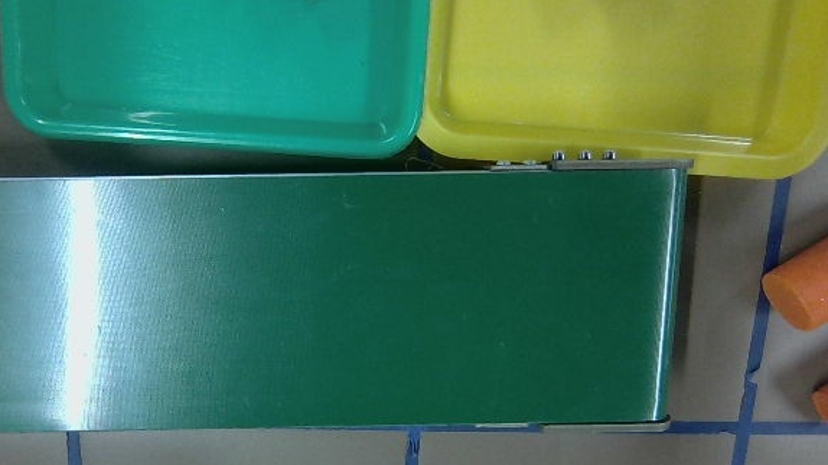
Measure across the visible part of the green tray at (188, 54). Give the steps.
Real size ≈ 25.1 cm
Edge pixels: (3, 60), (424, 60)
Size in pixels = 424 - 3 = 421 px
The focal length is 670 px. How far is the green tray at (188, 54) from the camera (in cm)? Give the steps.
Depth = focal length · real size / size in pixels = 670 · 25.1 / 421 = 39.9 cm
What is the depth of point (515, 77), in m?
0.42
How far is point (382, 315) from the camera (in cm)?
39.1
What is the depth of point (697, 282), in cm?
45.7
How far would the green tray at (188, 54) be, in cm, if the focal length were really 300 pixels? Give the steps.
Depth = focal length · real size / size in pixels = 300 · 25.1 / 421 = 17.9 cm
